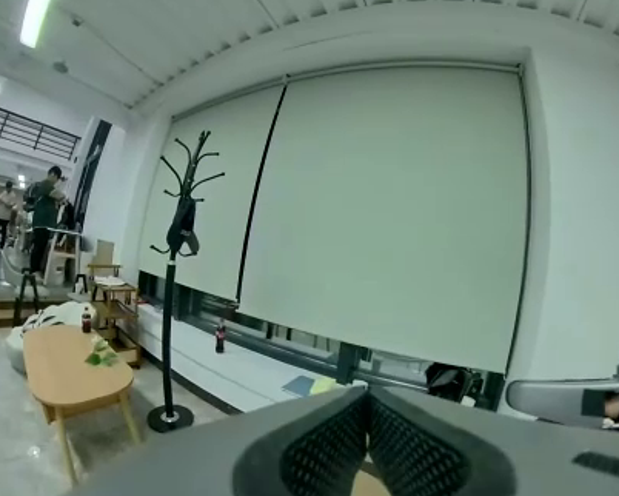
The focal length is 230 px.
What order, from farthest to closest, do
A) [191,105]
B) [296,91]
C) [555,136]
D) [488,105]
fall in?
[191,105], [296,91], [488,105], [555,136]

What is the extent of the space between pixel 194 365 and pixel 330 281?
1200mm

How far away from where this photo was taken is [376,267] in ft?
4.027

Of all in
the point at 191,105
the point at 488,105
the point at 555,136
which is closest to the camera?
the point at 555,136

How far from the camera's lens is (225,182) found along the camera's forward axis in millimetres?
1920

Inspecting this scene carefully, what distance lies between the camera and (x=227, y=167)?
1947 millimetres

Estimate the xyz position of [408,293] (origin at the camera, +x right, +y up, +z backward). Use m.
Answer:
(0.514, -0.236, -1.120)

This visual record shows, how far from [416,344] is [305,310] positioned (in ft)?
2.235

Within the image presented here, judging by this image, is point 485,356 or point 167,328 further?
point 167,328

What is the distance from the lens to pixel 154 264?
2.302 metres

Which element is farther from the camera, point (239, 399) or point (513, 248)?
point (239, 399)

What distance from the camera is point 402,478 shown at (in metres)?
0.060

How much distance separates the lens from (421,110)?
1.250 meters

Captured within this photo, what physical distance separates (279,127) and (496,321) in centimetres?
194.9

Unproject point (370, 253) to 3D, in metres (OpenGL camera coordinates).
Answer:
(0.334, -0.027, -1.258)

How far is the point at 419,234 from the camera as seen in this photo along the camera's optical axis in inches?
45.02

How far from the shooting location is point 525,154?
0.918m

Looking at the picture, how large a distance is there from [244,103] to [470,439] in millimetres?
2512

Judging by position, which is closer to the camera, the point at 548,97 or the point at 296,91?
the point at 548,97

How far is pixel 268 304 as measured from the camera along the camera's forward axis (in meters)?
1.534

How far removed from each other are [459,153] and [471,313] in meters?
0.902

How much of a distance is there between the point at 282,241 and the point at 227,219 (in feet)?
1.871

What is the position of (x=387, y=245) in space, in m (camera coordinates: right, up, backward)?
(0.419, 0.018, -1.218)
